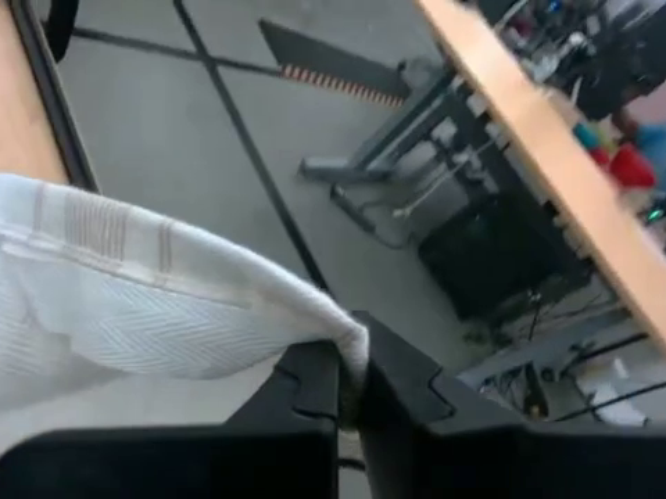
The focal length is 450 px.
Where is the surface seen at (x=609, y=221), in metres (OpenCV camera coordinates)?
(1.082, -0.111, 1.842)

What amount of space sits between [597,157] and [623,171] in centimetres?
20.6

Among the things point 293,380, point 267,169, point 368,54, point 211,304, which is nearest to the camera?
point 293,380

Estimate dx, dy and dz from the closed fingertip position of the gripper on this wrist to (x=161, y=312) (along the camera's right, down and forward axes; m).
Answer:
(-0.048, -0.002, 0.007)

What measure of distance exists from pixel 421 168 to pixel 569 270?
1.311 meters

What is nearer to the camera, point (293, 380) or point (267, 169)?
point (293, 380)

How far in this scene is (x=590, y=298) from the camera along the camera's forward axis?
254.7 centimetres

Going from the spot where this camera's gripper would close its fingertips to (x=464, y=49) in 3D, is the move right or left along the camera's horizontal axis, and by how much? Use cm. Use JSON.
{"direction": "right", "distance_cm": 49.7}

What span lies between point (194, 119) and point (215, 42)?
677 mm

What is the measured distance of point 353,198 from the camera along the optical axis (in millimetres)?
2553

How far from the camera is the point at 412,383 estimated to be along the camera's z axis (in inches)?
2.79

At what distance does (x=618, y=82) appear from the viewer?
2.750m

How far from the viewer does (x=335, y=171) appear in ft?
8.387

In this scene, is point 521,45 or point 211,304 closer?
point 211,304

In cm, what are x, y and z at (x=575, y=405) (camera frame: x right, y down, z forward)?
(141.3, 91.7, 272.9)

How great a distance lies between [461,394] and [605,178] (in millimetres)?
2698

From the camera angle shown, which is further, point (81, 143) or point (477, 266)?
point (477, 266)

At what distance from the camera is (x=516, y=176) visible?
249.3 cm

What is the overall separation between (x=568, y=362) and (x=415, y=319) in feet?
3.798

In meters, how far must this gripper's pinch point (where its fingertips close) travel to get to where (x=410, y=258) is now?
2.537

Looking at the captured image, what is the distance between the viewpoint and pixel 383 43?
13.366 ft

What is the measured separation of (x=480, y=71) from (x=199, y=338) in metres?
1.899

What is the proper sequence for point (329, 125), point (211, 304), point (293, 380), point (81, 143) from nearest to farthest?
point (293, 380) < point (211, 304) < point (81, 143) < point (329, 125)

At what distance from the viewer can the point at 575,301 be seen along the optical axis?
258.2 cm

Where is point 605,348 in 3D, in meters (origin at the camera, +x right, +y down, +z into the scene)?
(1.666, 0.610, 2.871)

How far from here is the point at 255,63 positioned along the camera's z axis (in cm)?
267.7

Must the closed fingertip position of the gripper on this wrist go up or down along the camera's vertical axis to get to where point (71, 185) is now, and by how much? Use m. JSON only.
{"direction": "up", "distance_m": 0.086}
